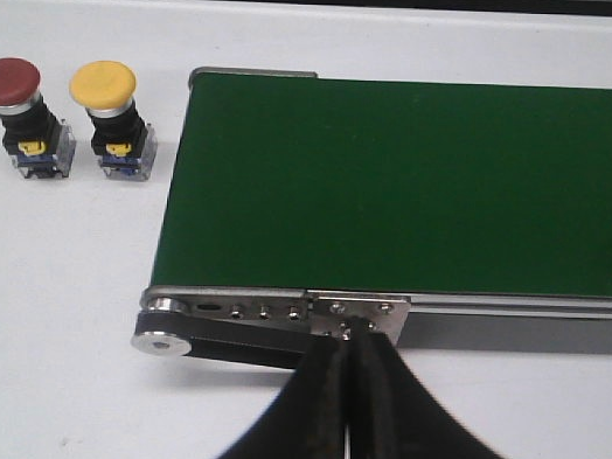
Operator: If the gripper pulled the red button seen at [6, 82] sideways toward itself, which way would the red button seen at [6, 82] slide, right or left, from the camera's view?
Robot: right
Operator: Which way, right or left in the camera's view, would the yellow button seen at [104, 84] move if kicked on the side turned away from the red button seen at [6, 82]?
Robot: left
